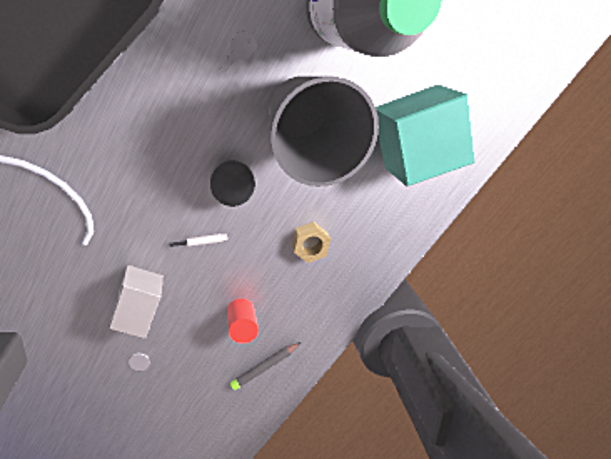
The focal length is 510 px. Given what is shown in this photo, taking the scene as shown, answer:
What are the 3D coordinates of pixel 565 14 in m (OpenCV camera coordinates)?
(0.206, -0.171, 0.479)

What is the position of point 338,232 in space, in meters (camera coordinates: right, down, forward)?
(0.029, 0.005, 0.516)

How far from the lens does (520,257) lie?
5.294ft

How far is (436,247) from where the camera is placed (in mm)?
1544

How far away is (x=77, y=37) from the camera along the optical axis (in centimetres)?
40.0

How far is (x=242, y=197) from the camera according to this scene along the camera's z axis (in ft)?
1.453

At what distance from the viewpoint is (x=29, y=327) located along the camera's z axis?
487mm

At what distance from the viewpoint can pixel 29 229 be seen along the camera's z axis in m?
0.449

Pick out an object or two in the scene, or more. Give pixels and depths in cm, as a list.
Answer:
- plug (201, 241): 48.2 cm
- nut (314, 251): 50.8 cm
- ball (232, 182): 43.4 cm
- bottle (374, 0): 32.0 cm
- cup (323, 129): 46.0 cm
- block (426, 134): 43.3 cm

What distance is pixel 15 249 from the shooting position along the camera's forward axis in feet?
1.489

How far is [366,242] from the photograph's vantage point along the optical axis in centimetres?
52.7
